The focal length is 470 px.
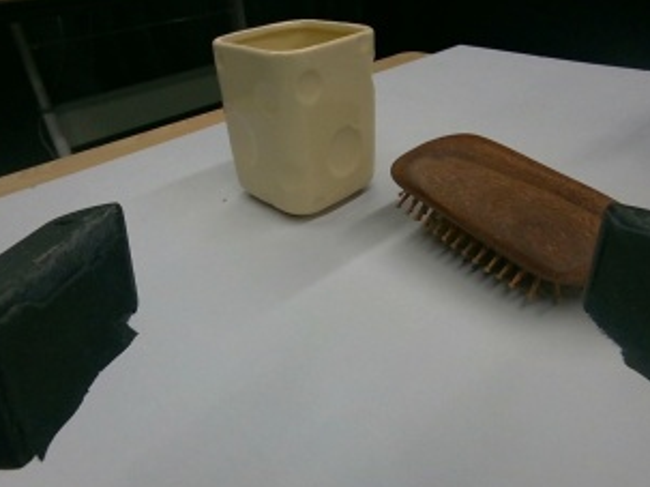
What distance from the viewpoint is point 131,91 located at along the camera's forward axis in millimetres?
1633

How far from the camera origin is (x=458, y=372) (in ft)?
0.677

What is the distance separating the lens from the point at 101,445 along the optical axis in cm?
18.7

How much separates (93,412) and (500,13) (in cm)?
97.4

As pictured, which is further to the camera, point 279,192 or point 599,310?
point 279,192

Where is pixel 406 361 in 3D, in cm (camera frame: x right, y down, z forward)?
(3.7, 5.4, 21.3)

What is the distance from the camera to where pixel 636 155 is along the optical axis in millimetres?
365

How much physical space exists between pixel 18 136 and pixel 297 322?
1579 mm

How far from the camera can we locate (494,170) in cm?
25.5

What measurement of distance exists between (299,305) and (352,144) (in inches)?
4.64

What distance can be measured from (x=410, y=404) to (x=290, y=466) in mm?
55

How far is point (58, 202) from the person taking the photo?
0.366 m

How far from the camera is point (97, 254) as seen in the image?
3.01 inches

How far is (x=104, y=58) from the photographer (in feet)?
5.089

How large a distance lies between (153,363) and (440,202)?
0.166m

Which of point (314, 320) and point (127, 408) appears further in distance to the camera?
point (314, 320)

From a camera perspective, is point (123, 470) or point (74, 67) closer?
point (123, 470)

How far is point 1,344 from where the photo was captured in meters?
0.057

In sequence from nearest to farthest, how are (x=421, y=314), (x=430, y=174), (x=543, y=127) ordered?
(x=421, y=314)
(x=430, y=174)
(x=543, y=127)

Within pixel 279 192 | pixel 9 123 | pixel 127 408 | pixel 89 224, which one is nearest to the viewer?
pixel 89 224

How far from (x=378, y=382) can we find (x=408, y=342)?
28 mm

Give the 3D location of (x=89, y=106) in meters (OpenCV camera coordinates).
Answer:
(-0.793, -0.462, 1.560)

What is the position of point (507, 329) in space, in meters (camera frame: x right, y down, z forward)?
(0.089, 0.042, 0.226)
